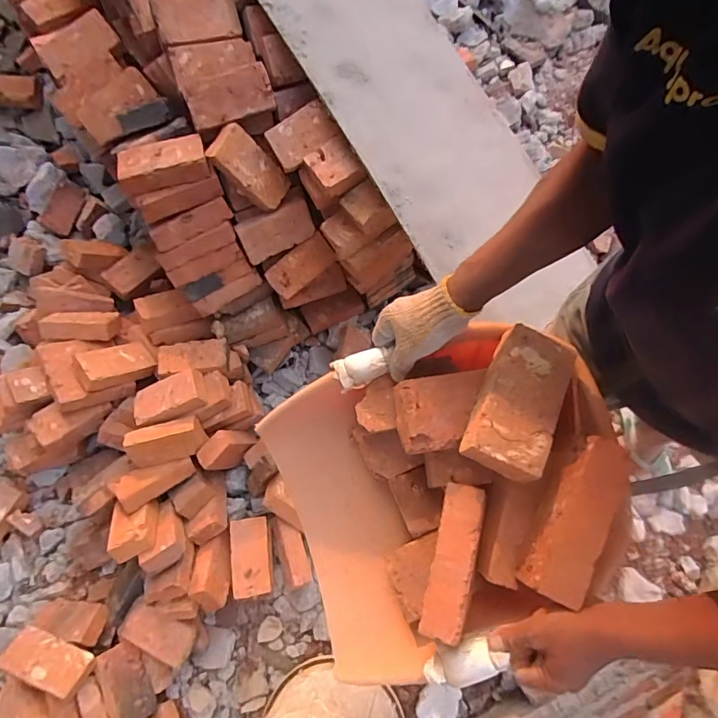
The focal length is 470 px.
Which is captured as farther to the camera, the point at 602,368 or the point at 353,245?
the point at 353,245

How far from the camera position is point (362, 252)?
957 millimetres

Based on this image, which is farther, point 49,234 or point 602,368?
point 49,234

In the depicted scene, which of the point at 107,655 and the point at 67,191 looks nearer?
the point at 107,655

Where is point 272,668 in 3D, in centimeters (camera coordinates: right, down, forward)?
(-19.1, 68.4, 104.5)

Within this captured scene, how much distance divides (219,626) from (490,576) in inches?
31.77

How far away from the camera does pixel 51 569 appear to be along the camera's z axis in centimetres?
108.0

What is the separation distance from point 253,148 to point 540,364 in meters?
0.676

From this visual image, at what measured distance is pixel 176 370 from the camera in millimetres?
1035

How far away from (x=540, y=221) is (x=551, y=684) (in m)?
0.421

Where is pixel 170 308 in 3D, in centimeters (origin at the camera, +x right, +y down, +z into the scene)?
(-43.3, -11.7, 108.6)

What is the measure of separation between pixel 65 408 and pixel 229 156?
24.27 inches

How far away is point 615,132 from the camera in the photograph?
0.274 m

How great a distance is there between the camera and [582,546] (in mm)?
435

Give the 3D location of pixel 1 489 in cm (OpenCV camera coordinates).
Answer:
(-83.6, 30.7, 110.7)

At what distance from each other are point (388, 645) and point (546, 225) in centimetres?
50.6

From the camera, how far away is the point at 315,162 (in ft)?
2.864

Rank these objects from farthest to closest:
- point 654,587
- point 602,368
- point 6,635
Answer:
1. point 654,587
2. point 6,635
3. point 602,368

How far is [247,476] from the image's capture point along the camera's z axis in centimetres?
112.7

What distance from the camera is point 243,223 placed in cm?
96.1

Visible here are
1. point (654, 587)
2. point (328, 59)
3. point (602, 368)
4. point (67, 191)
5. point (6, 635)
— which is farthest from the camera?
point (67, 191)

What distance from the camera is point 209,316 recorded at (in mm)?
1096

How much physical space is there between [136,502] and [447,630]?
0.730m
